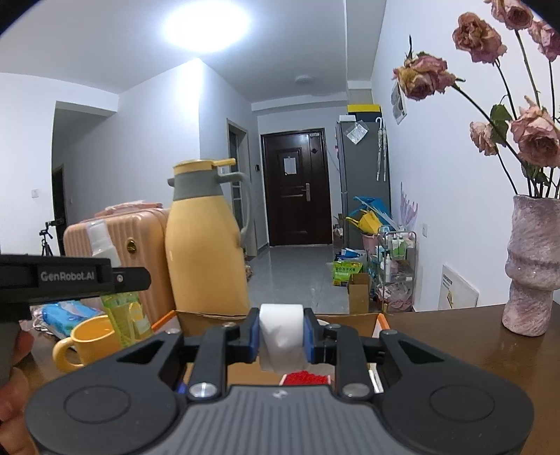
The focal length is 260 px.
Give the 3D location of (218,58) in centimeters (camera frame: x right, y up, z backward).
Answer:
(-75.1, 231.3, -240.6)

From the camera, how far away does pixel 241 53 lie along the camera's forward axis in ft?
7.704

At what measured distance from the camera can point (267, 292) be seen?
111.59 inches

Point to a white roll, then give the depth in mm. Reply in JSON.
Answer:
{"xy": [281, 333], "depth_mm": 121}

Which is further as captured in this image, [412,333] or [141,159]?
[141,159]

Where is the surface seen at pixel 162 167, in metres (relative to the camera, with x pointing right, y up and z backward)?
(-1.356, 0.967, -2.632)

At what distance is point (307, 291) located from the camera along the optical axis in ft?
9.074

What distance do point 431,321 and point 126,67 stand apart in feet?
11.326

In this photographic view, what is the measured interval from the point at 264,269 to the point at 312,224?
146.9cm

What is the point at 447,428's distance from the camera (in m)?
0.036

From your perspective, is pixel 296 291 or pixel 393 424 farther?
pixel 296 291

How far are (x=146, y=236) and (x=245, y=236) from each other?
0.582 ft

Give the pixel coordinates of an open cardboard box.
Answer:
(210, 319)

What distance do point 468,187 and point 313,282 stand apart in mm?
2211

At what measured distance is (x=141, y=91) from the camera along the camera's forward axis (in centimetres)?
249.3

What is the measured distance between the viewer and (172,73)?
2.364 m

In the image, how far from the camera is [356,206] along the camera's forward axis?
268.1 centimetres

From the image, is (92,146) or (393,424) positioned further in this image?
(92,146)

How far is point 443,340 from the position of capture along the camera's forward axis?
35.3 centimetres
